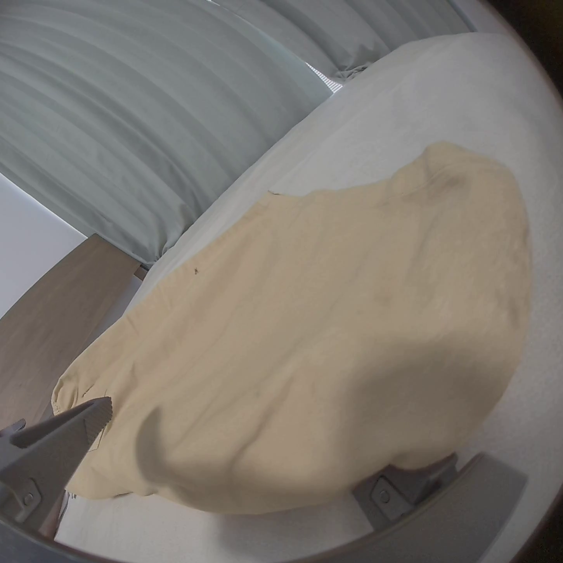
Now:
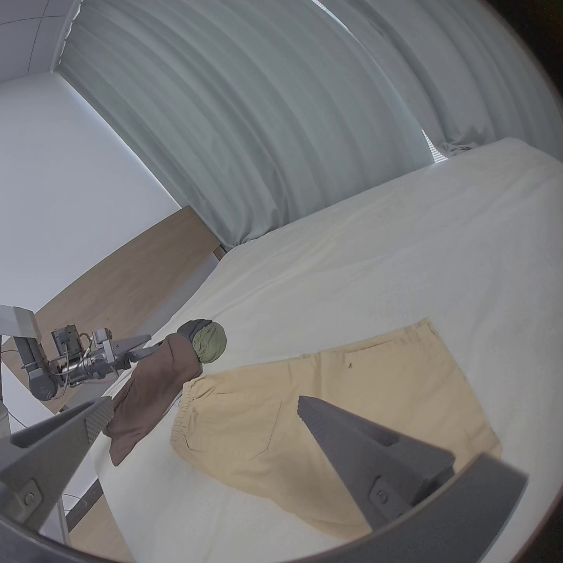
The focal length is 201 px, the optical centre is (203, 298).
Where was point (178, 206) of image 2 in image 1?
[84, 237]
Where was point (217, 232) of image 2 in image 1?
[133, 252]
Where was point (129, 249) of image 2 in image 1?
[31, 297]
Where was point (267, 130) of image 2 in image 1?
[147, 123]
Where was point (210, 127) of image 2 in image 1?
[92, 141]
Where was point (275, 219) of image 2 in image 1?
[186, 215]
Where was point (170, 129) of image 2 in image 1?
[55, 158]
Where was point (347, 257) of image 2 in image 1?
[259, 192]
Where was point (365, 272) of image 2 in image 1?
[287, 185]
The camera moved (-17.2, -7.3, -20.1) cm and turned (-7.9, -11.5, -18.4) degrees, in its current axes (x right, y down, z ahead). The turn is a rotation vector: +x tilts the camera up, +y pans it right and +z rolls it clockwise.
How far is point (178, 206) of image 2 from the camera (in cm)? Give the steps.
Match in image 1: (84, 237)
Lens distortion: too large to triangulate
Estimated depth ≈ 147.2 cm
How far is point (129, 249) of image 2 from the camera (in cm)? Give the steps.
Match in image 1: (31, 297)
Lens distortion: too large to triangulate
Estimated depth ≈ 111.7 cm
